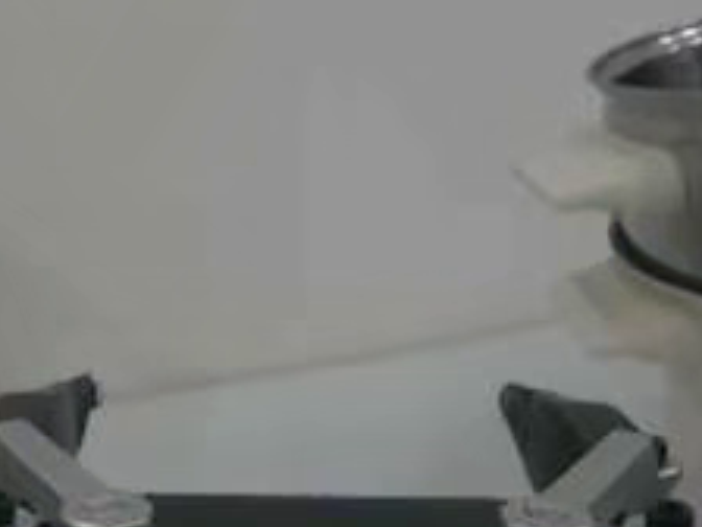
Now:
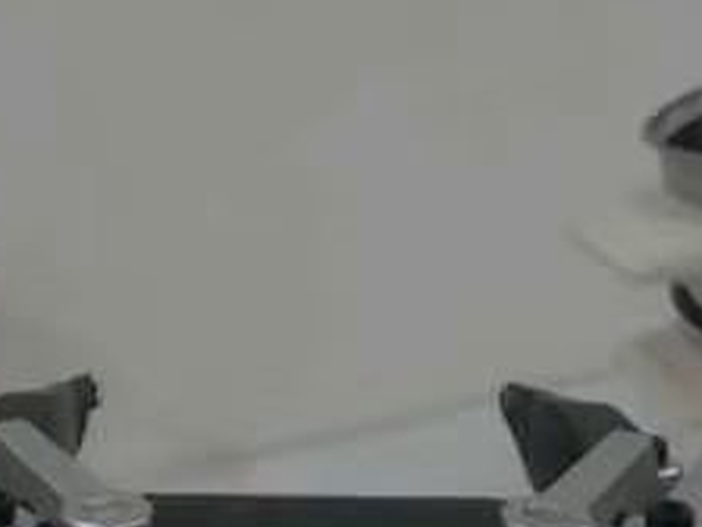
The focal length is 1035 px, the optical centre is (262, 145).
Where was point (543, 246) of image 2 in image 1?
[507, 190]
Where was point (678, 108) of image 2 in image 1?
[627, 51]
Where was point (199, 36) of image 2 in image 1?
out of view
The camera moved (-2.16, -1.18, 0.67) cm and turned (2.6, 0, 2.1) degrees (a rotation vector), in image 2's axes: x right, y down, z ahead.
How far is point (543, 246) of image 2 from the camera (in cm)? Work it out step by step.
Same point in image 1: (507, 190)
Lens distortion: small
With the camera's turn undone = (507, 190) rotated by (-2.6, 0, -2.1) degrees = (510, 228)
Shift in x = 510 - 543 = -33 px
Pixels from centre = 510 - 262 = 248 px
Depth = (focal length × move right - pixels from centre × move ahead) / shift = (1035 × (-2.16) - 248 × 0.67) / (-33) = (-2235.6 - 166.16) / (-33) = -2401.76 / (-33) = 72.8 cm
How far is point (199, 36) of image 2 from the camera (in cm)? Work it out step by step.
Same point in image 1: out of view, so can't triangulate
Depth ≈ 71.8 cm
